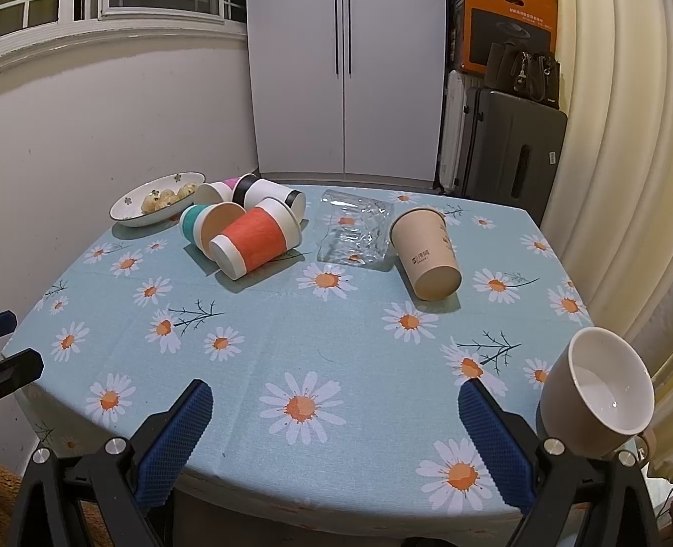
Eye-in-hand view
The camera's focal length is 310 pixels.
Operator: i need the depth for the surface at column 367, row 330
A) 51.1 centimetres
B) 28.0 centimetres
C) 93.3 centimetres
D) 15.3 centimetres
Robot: B)
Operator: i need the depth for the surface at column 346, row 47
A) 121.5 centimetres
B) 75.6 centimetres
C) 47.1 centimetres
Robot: A)
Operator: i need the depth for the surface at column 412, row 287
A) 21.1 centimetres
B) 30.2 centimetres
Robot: B)
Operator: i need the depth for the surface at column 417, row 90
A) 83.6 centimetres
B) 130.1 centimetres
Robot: B)
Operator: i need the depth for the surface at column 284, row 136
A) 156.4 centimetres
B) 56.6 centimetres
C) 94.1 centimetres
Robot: A)
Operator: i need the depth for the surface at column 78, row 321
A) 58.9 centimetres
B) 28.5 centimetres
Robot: B)
